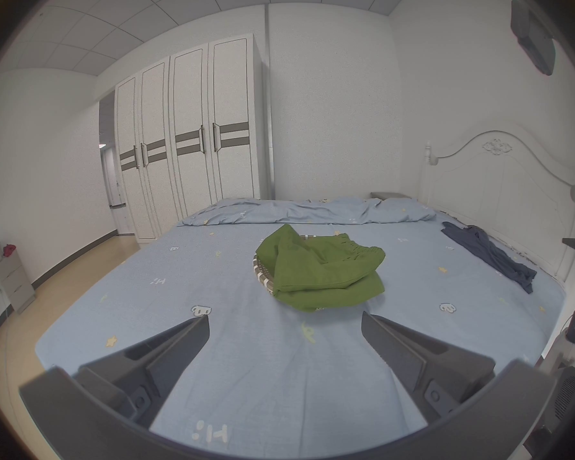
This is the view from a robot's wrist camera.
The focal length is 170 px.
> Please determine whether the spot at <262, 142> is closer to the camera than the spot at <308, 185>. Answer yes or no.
Yes
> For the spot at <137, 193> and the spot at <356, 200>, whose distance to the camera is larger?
The spot at <137, 193>
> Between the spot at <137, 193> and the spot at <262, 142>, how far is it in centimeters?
144 centimeters
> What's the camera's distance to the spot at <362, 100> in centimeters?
149 centimeters
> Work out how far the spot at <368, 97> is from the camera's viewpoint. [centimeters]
146 centimeters
